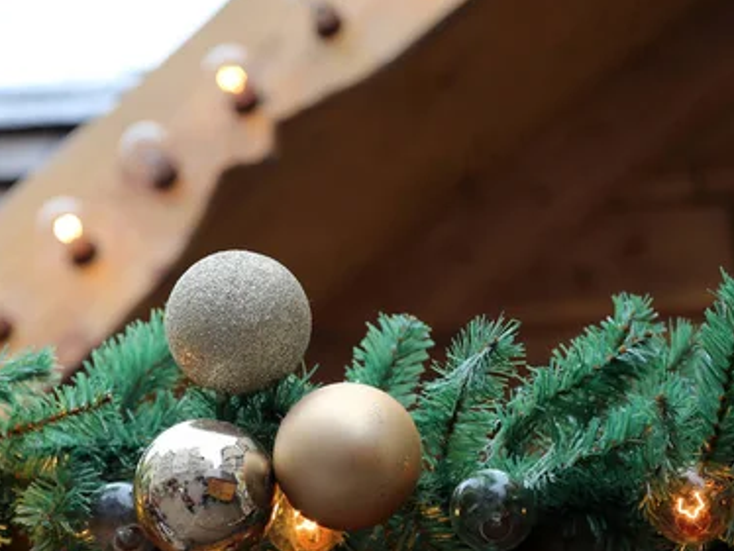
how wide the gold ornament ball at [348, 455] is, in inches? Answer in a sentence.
To fit around the gold ornament ball at [348, 455], the fingers should spread 3 in.
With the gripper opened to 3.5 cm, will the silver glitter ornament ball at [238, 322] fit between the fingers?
no
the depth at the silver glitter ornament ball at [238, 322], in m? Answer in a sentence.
From the viewpoint of this photo, the silver glitter ornament ball at [238, 322] is 1.10 m away.
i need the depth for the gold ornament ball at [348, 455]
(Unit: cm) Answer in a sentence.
Seen from the camera, the gold ornament ball at [348, 455] lies at a depth of 106 cm.
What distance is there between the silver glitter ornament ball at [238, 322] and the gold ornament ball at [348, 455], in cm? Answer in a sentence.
The distance of the silver glitter ornament ball at [238, 322] from the gold ornament ball at [348, 455] is about 10 cm.
